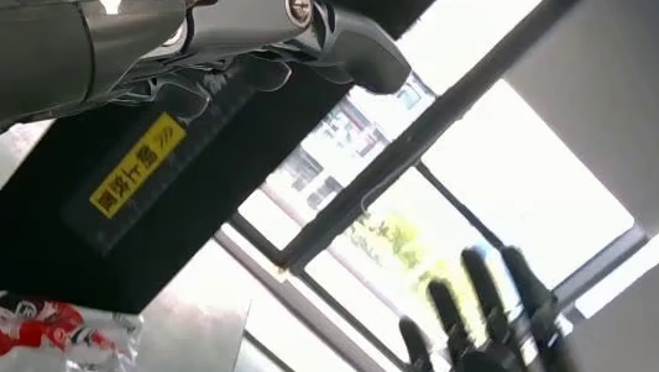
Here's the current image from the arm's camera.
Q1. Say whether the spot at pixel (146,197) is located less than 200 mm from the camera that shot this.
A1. No

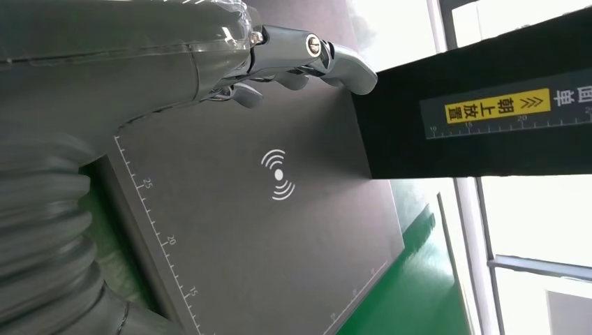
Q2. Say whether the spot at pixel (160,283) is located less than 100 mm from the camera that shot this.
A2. No

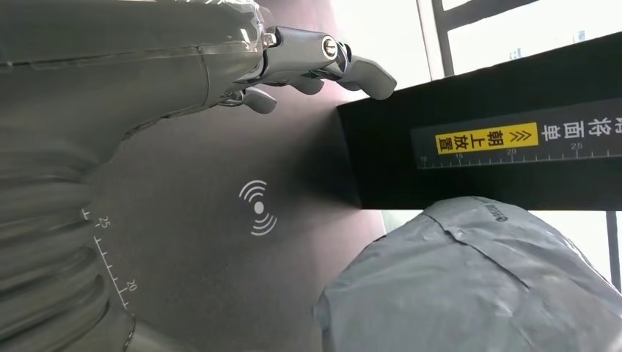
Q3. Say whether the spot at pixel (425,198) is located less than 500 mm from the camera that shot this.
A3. Yes

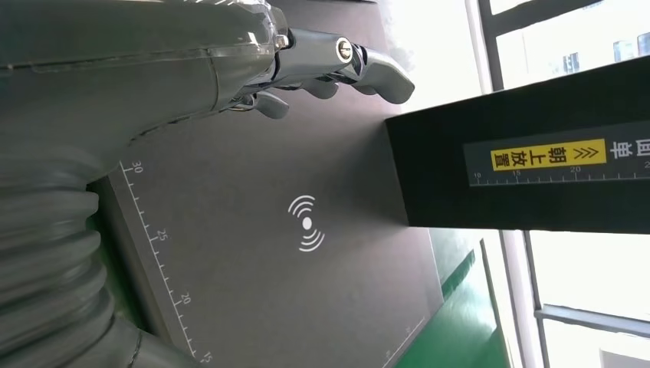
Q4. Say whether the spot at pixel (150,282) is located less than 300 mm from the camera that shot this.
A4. Yes

